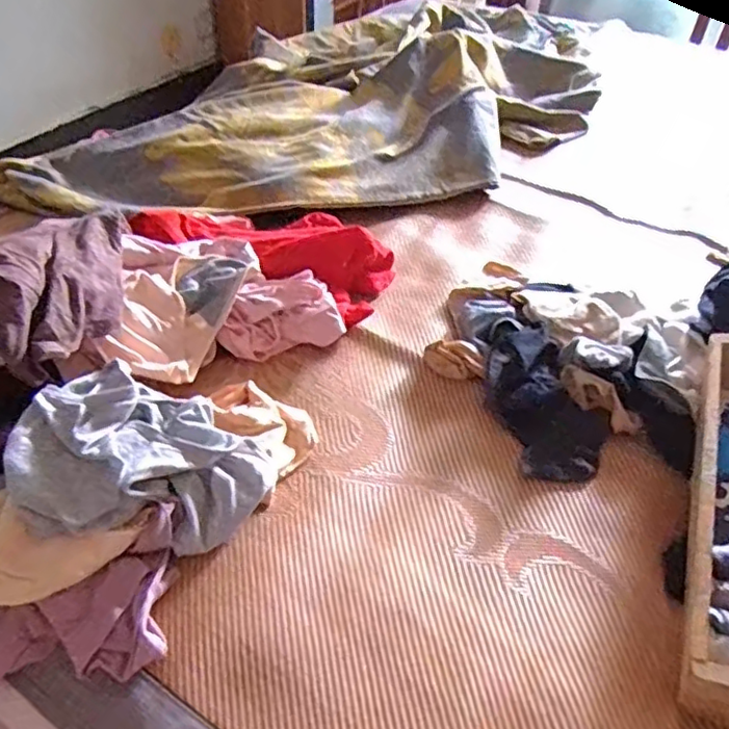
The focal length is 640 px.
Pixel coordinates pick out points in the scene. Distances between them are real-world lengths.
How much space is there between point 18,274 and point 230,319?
225 millimetres

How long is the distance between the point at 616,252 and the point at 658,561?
0.504 metres

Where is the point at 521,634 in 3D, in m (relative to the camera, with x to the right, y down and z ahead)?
(0.132, 0.227, 0.536)

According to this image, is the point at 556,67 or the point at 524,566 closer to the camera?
the point at 524,566

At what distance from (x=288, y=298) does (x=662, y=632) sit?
1.647 feet

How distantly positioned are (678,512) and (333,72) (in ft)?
3.130

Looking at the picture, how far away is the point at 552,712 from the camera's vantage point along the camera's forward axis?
1.618ft

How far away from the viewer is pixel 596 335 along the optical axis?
75.8 centimetres

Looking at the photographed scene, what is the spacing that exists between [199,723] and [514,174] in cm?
91.4

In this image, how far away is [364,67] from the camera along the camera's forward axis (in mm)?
1237

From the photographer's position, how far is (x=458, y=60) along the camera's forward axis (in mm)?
1164

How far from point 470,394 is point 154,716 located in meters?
0.433

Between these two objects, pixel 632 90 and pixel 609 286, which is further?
pixel 632 90

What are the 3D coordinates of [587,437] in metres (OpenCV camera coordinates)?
(0.234, 0.077, 0.679)

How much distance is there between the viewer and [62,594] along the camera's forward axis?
1.673 feet

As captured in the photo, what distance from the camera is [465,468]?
65.7 centimetres

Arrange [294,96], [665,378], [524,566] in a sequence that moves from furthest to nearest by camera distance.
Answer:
[294,96], [665,378], [524,566]

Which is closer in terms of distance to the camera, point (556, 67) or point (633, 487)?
point (633, 487)

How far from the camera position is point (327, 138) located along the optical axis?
1.044 meters

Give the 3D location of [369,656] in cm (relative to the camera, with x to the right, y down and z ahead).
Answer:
(0.4, 24.4, 53.0)

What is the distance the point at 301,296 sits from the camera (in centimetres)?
75.2

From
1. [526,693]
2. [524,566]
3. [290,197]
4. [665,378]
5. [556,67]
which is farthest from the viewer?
[556,67]

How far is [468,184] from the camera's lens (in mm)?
1029
